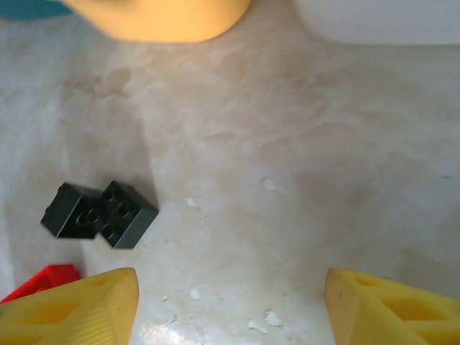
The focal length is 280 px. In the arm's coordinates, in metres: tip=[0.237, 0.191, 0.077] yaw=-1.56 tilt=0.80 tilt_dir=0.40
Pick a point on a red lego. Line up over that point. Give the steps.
Red lego: pixel (43, 277)
Where the gripper would land: (275, 271)
Offset right in the picture ≈ -0.146 m
Offset up in the picture ≈ -0.005 m
Picture right, in the arm's axes = (cos(yaw), sin(yaw)) = (cos(-1.56), sin(-1.56)) = (0.011, -1.000)
Picture up, in the arm's axes = (-sin(yaw), cos(yaw)) = (1.000, 0.011)
Move = offset right * picture right + offset up * picture up = -0.146 * (0.011, -1.000) + (-0.005) * (1.000, 0.011) = (-0.007, 0.146) m
Goal = tip + move = (0.237, 0.191) + (-0.007, 0.146) = (0.230, 0.337) m
Length of the move = sqrt((-0.007)^2 + 0.146^2) = 0.146 m
Lined up already (within 0.02 m)? 0.146 >= 0.02, so no
